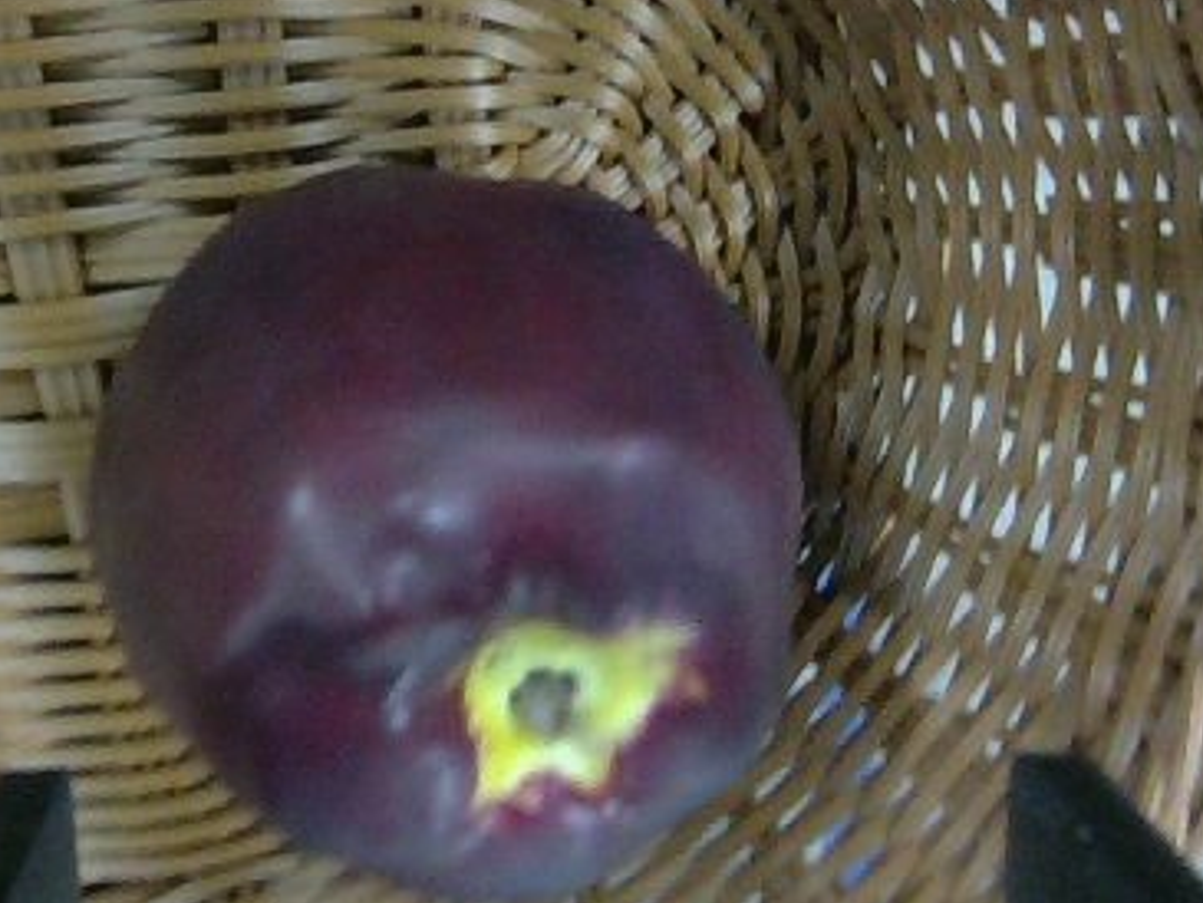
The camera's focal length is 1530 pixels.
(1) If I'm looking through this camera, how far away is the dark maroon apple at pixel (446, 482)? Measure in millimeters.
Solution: About 142 millimeters.
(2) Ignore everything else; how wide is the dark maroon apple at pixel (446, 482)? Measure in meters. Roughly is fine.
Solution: About 0.08 meters.
